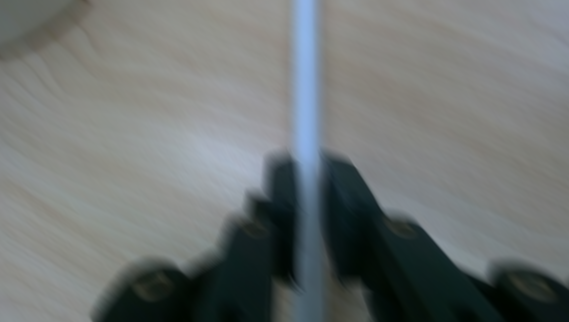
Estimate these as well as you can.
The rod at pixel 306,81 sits 11.2 cm from the camera.
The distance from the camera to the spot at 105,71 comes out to 14.9 cm.
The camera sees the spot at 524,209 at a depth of 11.0 cm.
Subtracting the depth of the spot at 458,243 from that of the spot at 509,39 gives 2.9 cm.
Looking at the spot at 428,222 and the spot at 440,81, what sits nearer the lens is the spot at 428,222.
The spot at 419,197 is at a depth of 11.5 cm.
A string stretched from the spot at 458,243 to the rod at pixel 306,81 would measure 8.3 cm.
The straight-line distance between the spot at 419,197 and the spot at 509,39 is 9.2 cm.
